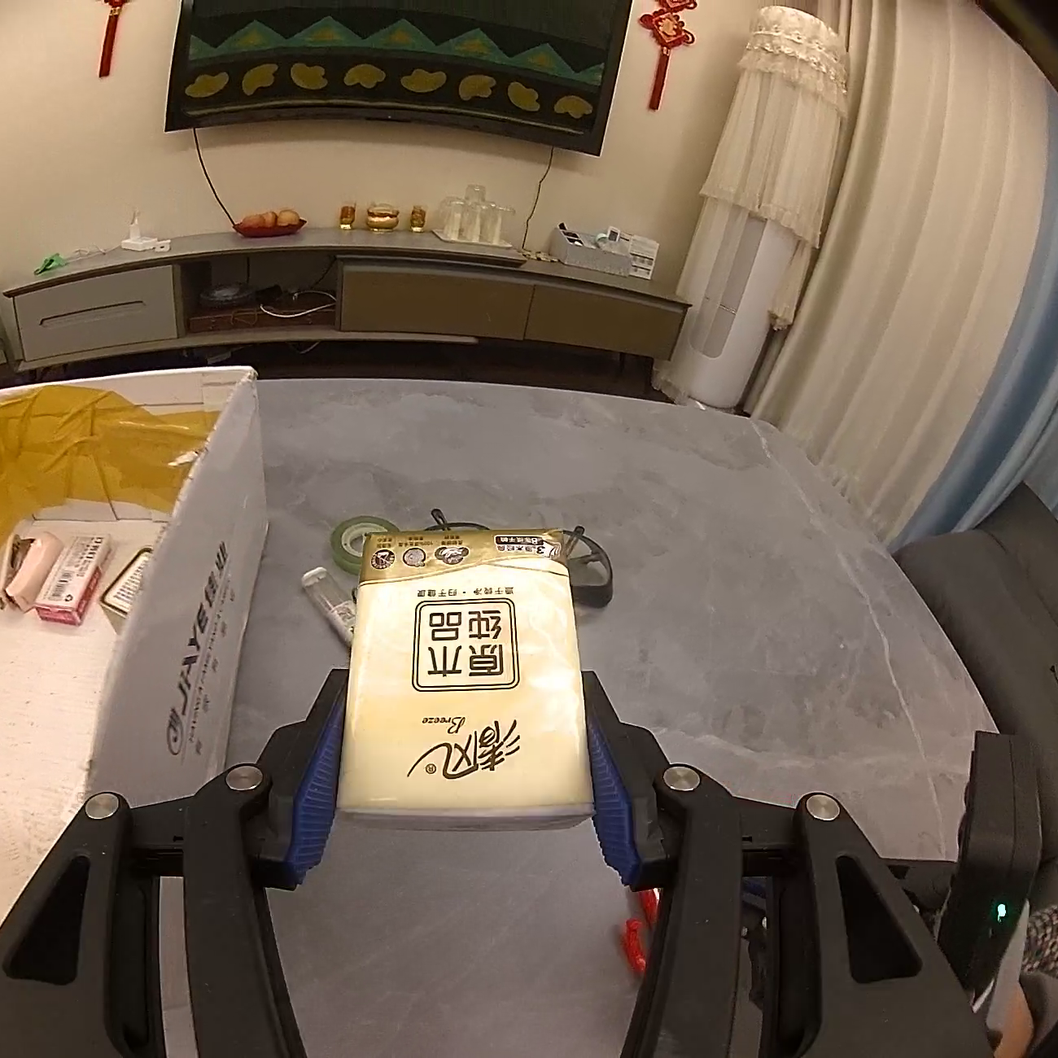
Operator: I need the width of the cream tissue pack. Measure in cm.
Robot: 5.0 cm
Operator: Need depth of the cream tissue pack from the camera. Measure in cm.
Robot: 10.0 cm
